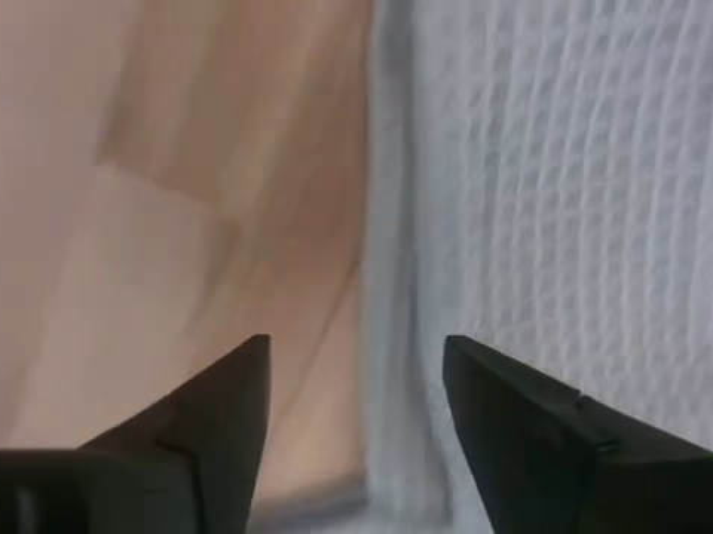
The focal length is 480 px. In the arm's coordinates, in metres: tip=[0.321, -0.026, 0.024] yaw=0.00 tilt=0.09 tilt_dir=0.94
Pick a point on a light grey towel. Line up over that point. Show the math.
Light grey towel: at (575, 230)
Spot straight below the gripper: (341, 297)
Gap right in the image: about 0.070 m
Gap up in the image: about 0.019 m
Image right, in the arm's axes = (cos(yaw), sin(yaw)) = (cos(0.00), sin(0.00)) = (1.000, 0.000)
Image up, in the arm's axes = (-sin(yaw), cos(yaw)) = (0.000, 1.000)
Move = gap right * image right + gap up * image up = 0.070 * (1.000, 0.000) + 0.019 * (0.000, 1.000) = (0.070, 0.019) m
Goal = tip + move = (0.321, -0.026) + (0.070, 0.019) = (0.391, -0.007) m
Length of the move = sqrt(0.070^2 + 0.019^2) = 0.073 m
Already lined up (within 0.02 m)? 0.073 >= 0.02, so no
